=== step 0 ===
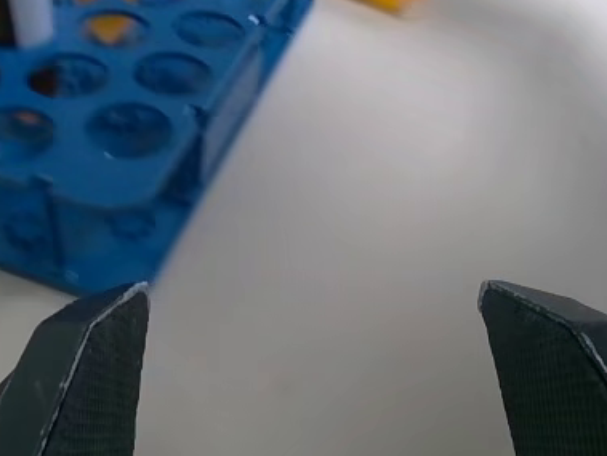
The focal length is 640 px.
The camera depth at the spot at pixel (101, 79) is 224 mm.
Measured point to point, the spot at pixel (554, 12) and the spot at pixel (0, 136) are 364 mm apart.
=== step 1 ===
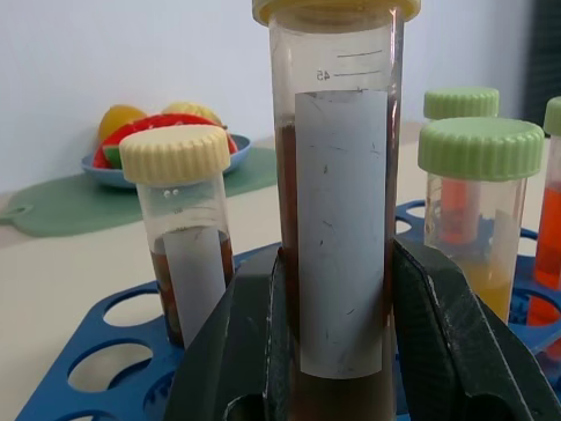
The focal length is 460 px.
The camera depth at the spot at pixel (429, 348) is 68 mm.
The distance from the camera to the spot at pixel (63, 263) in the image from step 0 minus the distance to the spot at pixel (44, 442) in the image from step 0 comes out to 143 mm.
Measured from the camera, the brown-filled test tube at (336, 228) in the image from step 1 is 86 mm away.
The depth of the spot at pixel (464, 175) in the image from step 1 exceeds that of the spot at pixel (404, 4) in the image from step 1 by 46 mm.
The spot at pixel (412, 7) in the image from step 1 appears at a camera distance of 86 mm.
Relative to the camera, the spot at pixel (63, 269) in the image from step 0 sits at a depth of 207 mm.
